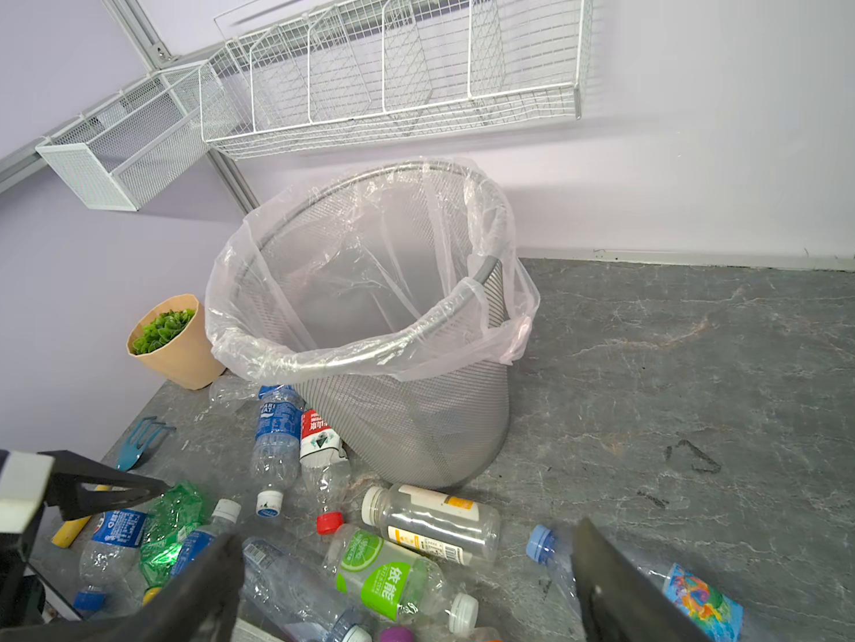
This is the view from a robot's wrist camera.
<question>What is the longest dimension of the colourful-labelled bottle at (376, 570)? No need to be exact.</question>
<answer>About 16 cm.</answer>
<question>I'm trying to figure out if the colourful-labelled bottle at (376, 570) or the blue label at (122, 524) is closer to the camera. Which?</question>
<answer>The colourful-labelled bottle.</answer>
